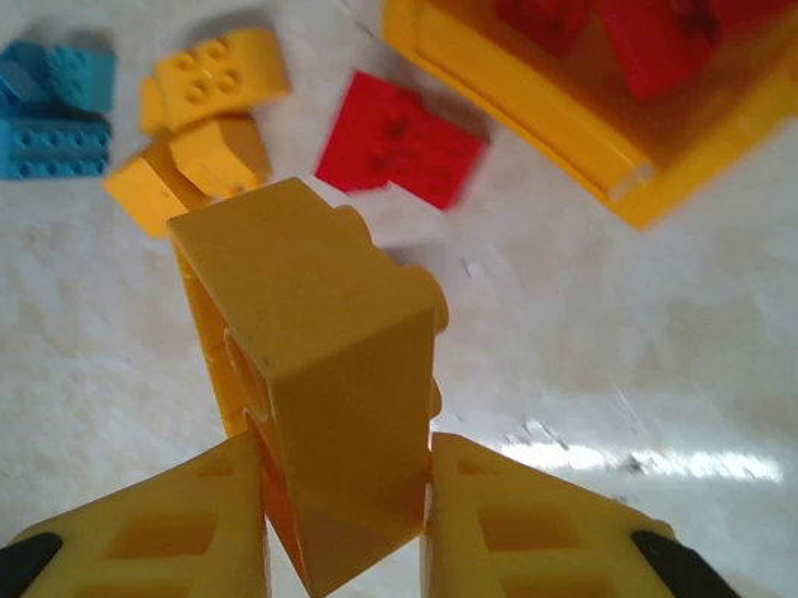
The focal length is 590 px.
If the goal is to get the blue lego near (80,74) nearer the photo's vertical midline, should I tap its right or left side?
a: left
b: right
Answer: a
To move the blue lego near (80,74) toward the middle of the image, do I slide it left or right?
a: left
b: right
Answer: b
